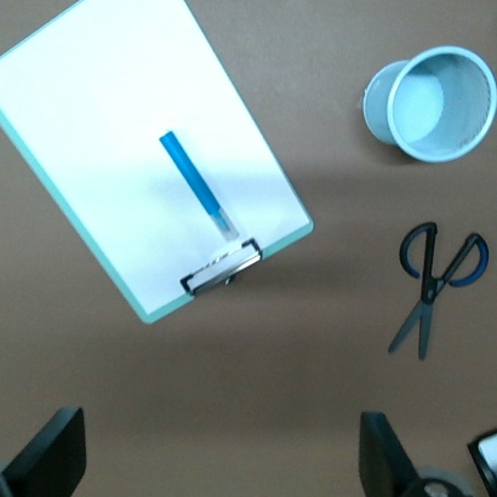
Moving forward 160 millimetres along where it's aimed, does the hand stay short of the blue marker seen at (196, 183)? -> Yes.
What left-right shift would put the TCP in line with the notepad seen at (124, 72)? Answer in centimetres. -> Left by 11.7 centimetres.
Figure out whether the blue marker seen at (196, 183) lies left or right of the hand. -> Left.
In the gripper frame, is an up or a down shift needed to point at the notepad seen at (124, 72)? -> Up.
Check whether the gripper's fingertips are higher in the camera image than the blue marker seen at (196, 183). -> No.
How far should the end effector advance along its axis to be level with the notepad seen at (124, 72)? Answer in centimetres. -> 32.2 centimetres.
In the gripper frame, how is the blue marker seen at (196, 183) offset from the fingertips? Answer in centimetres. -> Left by 4.8 centimetres, up by 9.3 centimetres, forward by 32.6 centimetres.
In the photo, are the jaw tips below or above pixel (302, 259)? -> Below.
